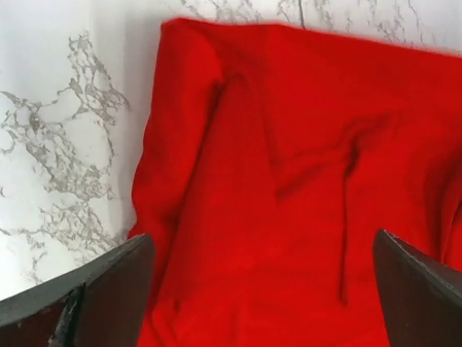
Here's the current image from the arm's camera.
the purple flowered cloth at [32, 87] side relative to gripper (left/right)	not found
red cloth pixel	[322, 201]
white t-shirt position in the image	no white t-shirt in view
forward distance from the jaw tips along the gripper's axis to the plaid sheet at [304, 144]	not in the image
